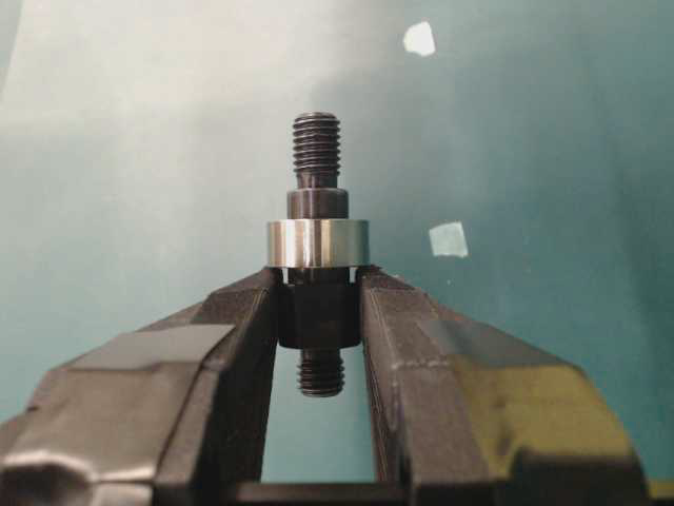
* **pixel (132, 251) depth value:** 23.0cm.
* **larger camera distance pixel (621, 399) or pixel (65, 468):** Pixel (621, 399).
* **farther from camera (pixel (293, 359) vs pixel (298, 200)):** Pixel (293, 359).
* **sensor-to-pixel (242, 47) distance:** 25.4cm.
* **pixel (43, 338) observed depth:** 22.0cm.
